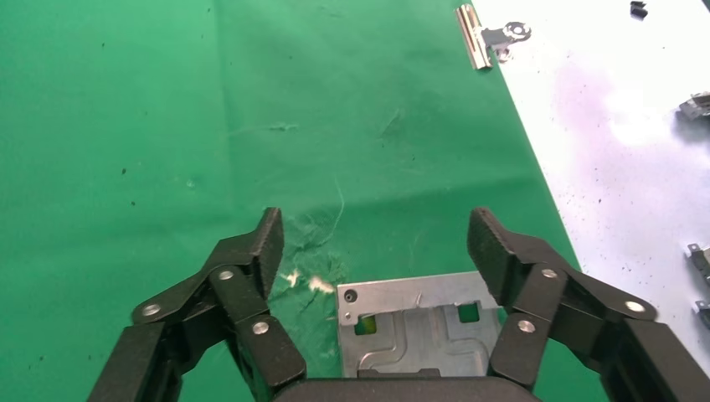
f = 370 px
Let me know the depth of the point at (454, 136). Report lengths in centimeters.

28.6 centimeters

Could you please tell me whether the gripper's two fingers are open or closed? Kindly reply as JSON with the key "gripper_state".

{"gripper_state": "open"}

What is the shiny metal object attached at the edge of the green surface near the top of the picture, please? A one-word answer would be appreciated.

Clip

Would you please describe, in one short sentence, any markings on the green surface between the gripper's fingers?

The green surface has scuffs and scratches, with a couple of pale, torn-looking patches.

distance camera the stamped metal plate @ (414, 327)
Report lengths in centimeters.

22.0 centimeters

